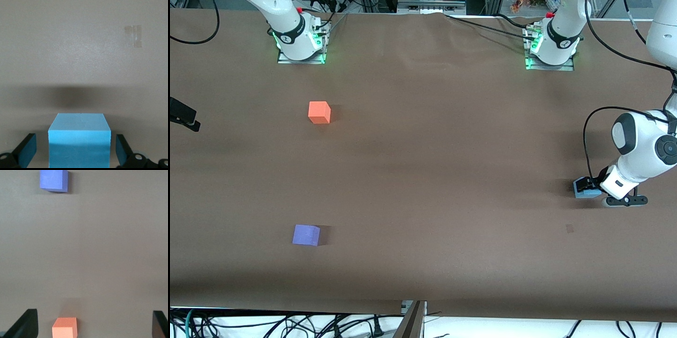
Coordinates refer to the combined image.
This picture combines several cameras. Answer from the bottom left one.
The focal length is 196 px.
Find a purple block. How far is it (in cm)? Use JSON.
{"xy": [53, 177], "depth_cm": 50.8}
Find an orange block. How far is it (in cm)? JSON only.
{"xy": [64, 332], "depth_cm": 56.4}
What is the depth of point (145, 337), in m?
0.62
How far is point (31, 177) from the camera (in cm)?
56.5
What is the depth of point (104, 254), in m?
0.59
